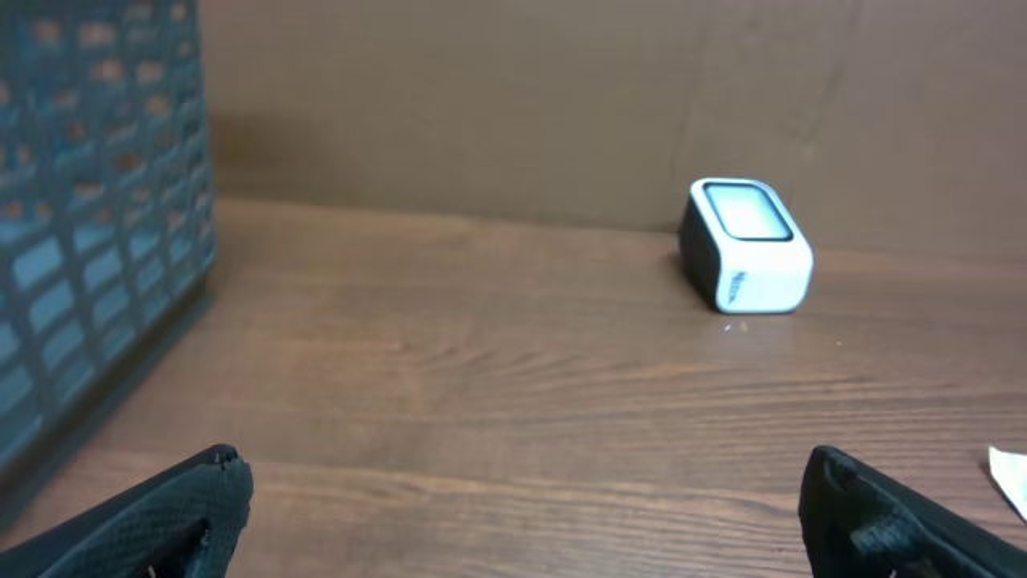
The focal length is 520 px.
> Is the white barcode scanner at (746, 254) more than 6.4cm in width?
yes
